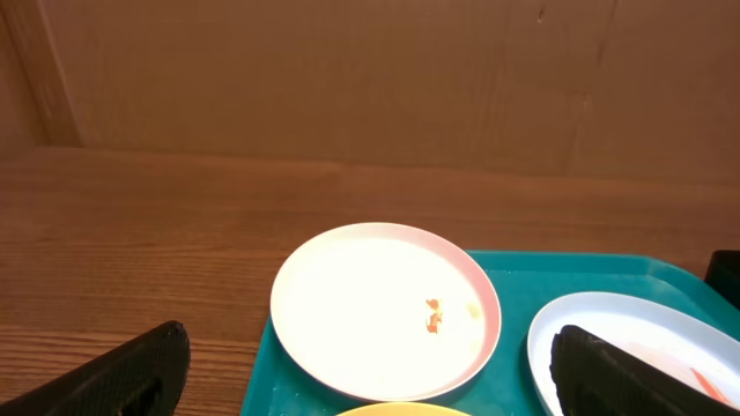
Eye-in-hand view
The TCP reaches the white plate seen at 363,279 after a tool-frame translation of 0.3 inches left, 5.5 inches down and 8.5 inches forward.
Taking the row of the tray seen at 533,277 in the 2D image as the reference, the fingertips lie below it.
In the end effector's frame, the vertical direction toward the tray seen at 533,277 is down.
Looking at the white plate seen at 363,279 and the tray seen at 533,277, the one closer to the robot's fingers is the white plate.
